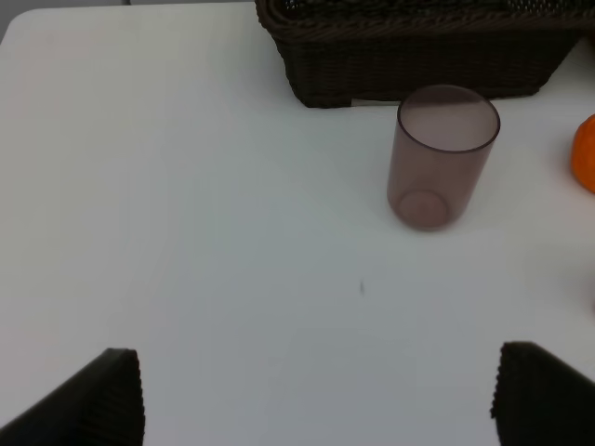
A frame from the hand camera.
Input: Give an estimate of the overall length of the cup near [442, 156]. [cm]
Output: I'd put the cup near [442, 156] at 11.0 centimeters.
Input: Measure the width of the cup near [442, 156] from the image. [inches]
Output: I'd estimate 2.6 inches.
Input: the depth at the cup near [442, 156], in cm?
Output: Looks like 37.4 centimeters.
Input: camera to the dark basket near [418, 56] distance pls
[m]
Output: It's 0.482 meters away.
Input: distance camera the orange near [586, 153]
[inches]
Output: Roughly 18.3 inches from the viewpoint.
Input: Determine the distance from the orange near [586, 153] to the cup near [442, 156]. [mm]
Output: About 166 millimeters.
